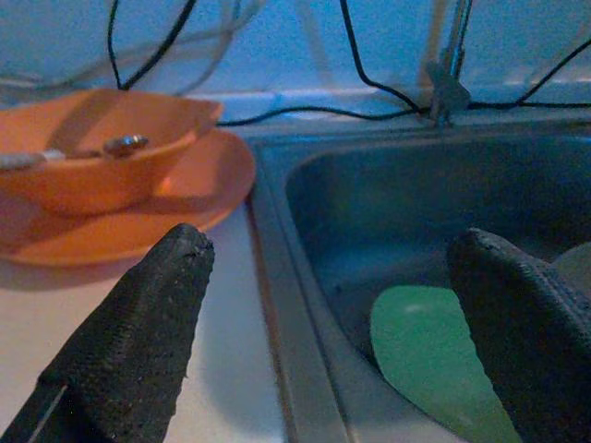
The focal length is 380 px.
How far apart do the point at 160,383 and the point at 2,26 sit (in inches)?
17.83

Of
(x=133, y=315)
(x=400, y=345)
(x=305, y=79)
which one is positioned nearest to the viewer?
(x=133, y=315)

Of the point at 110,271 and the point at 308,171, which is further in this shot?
the point at 308,171

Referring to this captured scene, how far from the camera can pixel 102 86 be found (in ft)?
1.328

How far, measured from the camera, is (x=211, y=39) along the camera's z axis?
40.5 centimetres

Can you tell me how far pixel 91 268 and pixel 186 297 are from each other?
0.171m

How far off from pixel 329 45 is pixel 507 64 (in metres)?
0.259

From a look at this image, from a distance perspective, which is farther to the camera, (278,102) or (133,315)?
(278,102)

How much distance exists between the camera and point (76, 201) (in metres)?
0.243

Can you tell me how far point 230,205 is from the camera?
0.275 metres

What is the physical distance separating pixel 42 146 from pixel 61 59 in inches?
5.34

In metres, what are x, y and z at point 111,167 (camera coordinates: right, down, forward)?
(-0.109, -0.033, 0.217)

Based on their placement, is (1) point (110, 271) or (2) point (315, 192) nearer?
(1) point (110, 271)

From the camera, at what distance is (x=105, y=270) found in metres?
0.220

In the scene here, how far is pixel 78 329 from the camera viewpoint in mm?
64

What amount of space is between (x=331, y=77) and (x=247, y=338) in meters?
0.370

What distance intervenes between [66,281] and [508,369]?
0.223 metres

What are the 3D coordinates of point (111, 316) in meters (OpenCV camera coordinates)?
(-0.033, 0.016, 0.065)

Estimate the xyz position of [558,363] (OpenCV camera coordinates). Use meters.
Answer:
(0.044, 0.024, 0.063)

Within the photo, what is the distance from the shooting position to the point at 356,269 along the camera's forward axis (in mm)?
474

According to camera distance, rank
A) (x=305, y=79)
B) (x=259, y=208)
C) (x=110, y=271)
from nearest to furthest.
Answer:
(x=110, y=271), (x=259, y=208), (x=305, y=79)

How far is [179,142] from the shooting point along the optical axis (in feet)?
0.767

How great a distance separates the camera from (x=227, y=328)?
7.44 inches
